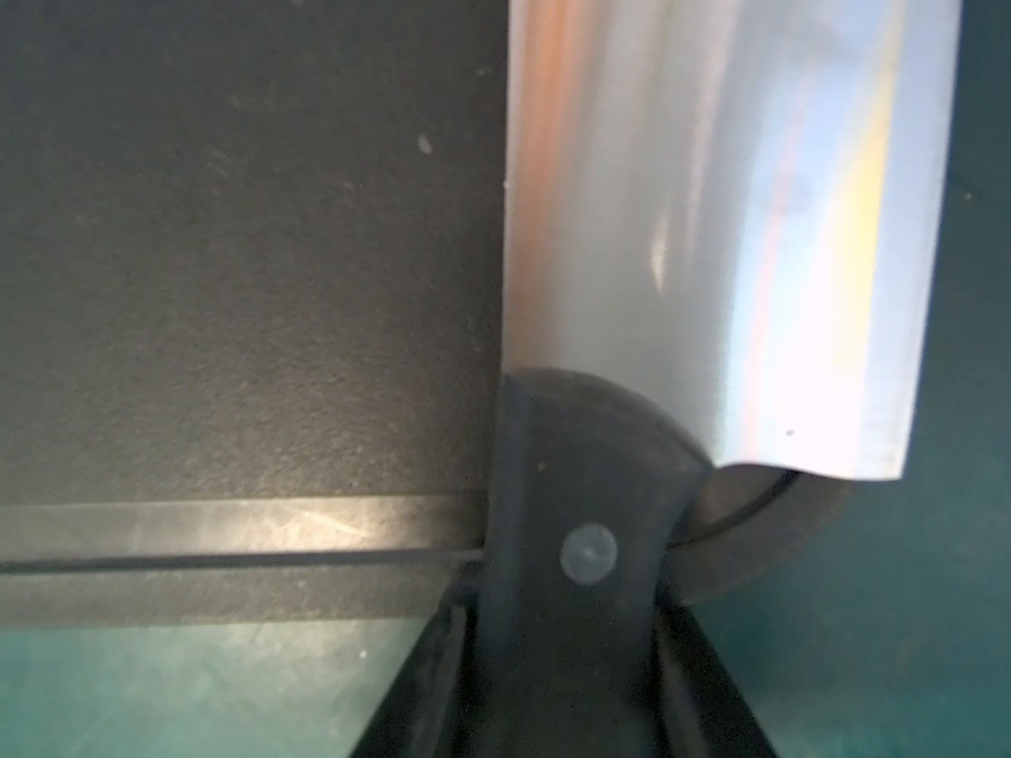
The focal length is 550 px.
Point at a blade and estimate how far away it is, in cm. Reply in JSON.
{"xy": [736, 9], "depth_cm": 8.0}
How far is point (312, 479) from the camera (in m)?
0.093
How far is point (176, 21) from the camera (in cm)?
8.4
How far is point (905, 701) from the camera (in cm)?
10.2
